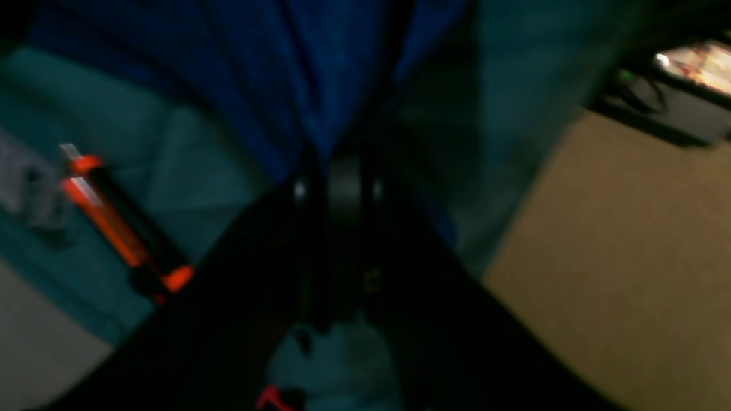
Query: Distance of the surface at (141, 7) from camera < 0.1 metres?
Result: no
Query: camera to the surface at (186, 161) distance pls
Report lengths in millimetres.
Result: 224 millimetres
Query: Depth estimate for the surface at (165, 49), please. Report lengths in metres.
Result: 0.193 metres
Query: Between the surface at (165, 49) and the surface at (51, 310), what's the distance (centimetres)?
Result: 25.2 centimetres
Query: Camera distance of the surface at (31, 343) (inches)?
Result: 13.1 inches
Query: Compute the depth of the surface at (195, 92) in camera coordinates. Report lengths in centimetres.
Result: 19.8 centimetres
